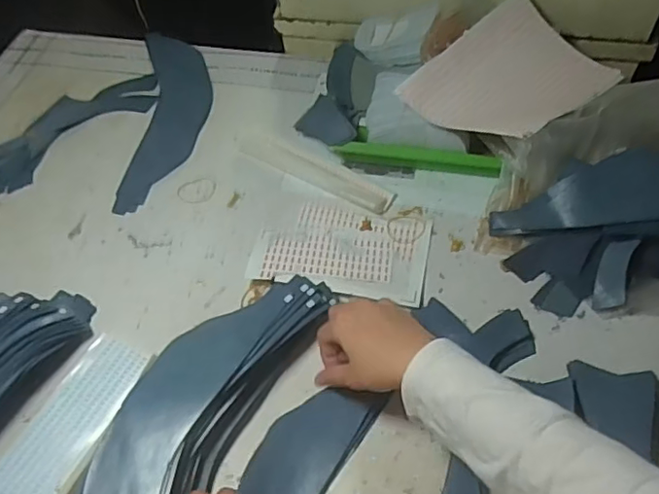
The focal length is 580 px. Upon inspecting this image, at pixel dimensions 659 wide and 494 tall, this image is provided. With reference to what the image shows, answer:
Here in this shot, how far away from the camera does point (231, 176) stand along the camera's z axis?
693mm

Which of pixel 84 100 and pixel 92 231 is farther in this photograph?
pixel 84 100

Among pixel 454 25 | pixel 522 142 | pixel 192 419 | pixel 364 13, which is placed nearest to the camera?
pixel 192 419

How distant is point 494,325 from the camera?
554 mm

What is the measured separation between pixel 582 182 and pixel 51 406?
1.782 ft

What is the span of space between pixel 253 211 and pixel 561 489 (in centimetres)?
43.1

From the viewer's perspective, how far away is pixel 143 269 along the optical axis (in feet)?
2.07

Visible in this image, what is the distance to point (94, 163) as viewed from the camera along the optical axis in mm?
717

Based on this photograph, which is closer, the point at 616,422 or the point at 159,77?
the point at 616,422

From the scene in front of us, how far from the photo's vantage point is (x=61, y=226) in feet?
2.18

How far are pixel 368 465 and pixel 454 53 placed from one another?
0.42 meters

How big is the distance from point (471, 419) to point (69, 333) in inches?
15.23

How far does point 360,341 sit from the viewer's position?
1.526 feet

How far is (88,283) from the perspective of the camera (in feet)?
2.04

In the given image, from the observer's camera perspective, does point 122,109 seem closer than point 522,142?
No

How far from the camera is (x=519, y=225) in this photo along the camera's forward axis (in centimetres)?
59.1

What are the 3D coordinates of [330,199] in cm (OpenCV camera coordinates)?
(0.2, -5.3, 65.4)

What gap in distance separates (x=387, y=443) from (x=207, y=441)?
153mm

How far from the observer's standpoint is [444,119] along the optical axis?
0.59m

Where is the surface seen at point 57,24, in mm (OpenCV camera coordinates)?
(-857, -700, 1838)

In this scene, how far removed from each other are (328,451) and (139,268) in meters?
0.29

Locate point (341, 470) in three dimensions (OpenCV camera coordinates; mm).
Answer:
(10, 190, 497)

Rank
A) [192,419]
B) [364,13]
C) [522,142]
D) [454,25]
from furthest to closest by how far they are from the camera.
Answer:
[364,13], [454,25], [522,142], [192,419]
